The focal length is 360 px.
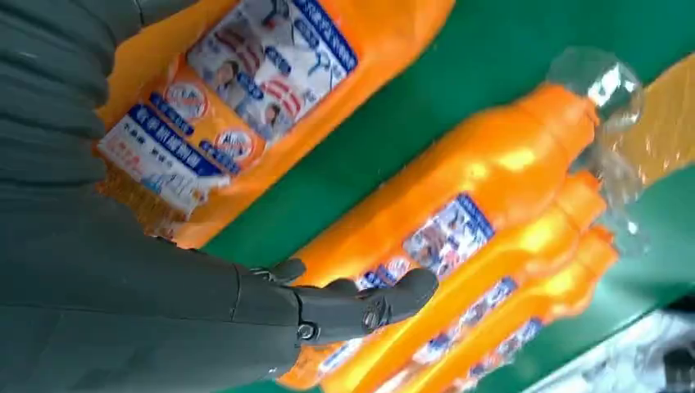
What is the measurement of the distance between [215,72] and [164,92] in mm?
24

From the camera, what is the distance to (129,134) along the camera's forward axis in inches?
6.31

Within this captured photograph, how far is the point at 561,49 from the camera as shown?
0.250m

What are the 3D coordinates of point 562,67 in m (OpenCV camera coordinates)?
(0.154, -0.095, 0.252)

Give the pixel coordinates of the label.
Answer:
(270, 65)

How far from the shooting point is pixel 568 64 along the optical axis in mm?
251

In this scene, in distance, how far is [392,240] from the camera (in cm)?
24.1

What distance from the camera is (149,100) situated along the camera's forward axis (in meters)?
0.156

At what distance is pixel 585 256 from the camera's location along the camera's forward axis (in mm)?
310

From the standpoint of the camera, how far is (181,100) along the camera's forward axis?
15.7cm

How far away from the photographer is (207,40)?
0.151 metres

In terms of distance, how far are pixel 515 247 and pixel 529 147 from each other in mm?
82

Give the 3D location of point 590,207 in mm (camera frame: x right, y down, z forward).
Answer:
(181, 6, 263)

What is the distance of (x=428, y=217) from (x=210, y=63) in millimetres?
159
